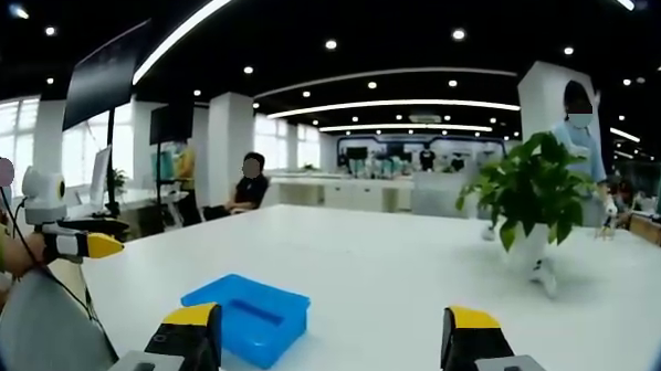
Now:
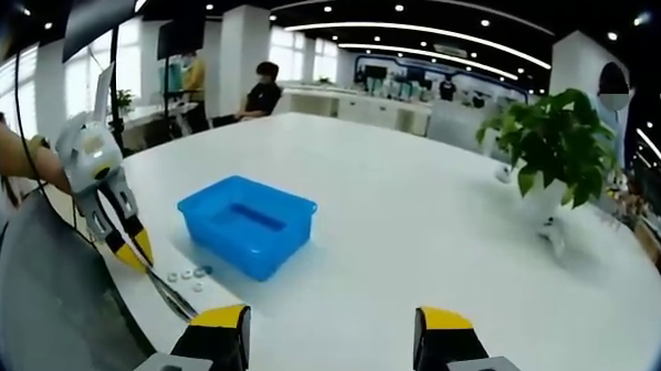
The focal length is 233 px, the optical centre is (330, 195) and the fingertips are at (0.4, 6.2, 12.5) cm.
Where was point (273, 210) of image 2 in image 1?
[270, 306]
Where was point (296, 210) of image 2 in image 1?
[292, 305]
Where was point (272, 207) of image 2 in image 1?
[269, 303]
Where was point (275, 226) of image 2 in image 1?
[274, 320]
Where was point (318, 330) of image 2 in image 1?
out of view
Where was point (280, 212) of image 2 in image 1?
[277, 308]
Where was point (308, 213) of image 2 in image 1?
[303, 308]
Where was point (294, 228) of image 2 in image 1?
[291, 321]
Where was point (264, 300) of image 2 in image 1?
out of view
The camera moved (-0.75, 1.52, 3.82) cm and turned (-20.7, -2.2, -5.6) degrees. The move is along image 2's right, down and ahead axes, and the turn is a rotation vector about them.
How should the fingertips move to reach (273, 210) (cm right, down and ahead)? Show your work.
Same point in image 1: (270, 306)
Lens distortion: too large to triangulate
Depth by eye: about 34.1 cm
Right of the camera: about -8.5 cm
Down from the camera: about 2.2 cm
From the fingertips = (right, down, depth) - fingertips = (-8.5, 2.2, 34.1) - (0.4, 6.2, 12.5) = (-8.9, -4.0, 21.6) cm
Between the fingers? no
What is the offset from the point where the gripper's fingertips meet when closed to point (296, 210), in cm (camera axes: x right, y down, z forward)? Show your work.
Same point in image 1: (292, 305)
Lens distortion: small
Corrected for the turn = (292, 305) rotated by (20.7, 2.2, 5.6) degrees = (299, 210)
Shift in x = 299 - 296 = 3 px, too small to triangulate
Depth by eye: about 31.9 cm
Right of the camera = (x - centre x) * depth / focal length = (296 - 330) * 31.9 / 233 = -4.7 cm
Down from the camera = (y - centre y) * depth / focal length = (210 - 195) * 31.9 / 233 = 2.1 cm
From the fingertips = (right, down, depth) - fingertips = (-4.7, 2.1, 31.9) - (0.4, 6.2, 12.5) = (-5.1, -4.1, 19.4) cm
Between the fingers? no
